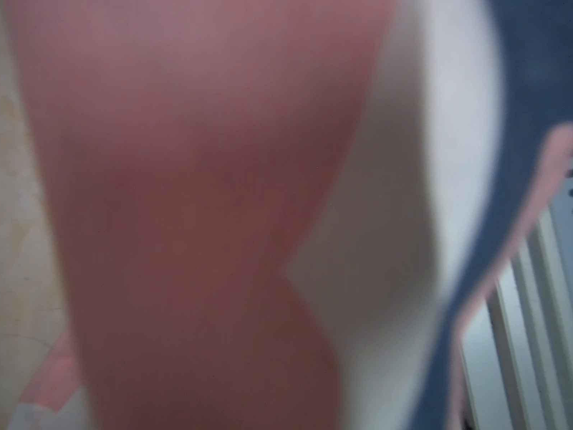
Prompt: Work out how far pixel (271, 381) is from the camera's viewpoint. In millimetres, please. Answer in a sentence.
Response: The range from the camera to pixel (271, 381) is 137 millimetres.

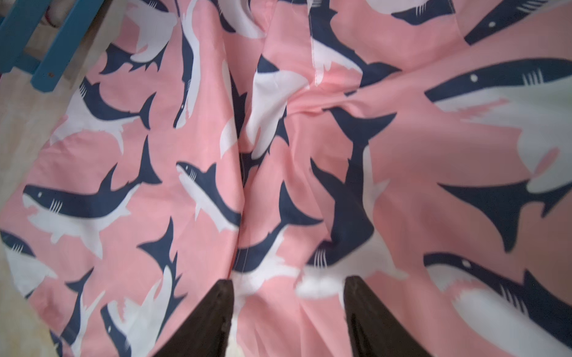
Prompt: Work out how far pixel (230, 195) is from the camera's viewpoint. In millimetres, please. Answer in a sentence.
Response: The range from the camera to pixel (230, 195) is 174 millimetres.

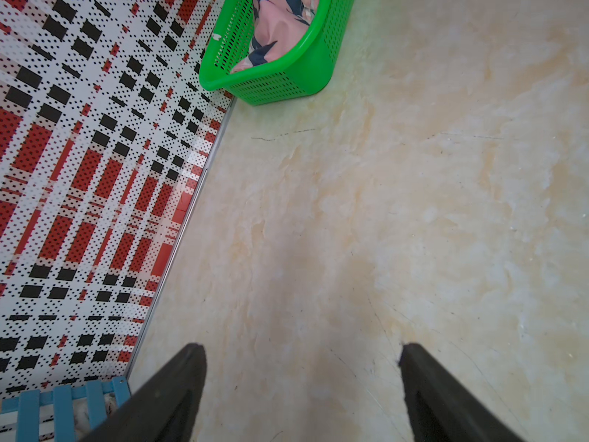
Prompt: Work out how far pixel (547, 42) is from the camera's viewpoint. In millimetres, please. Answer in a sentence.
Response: The range from the camera to pixel (547, 42) is 239 millimetres.

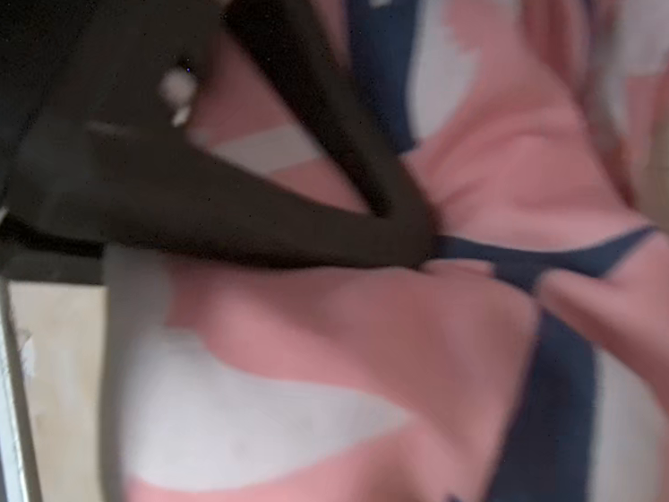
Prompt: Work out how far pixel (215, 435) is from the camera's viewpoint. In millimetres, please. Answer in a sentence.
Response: The range from the camera to pixel (215, 435) is 77 millimetres.

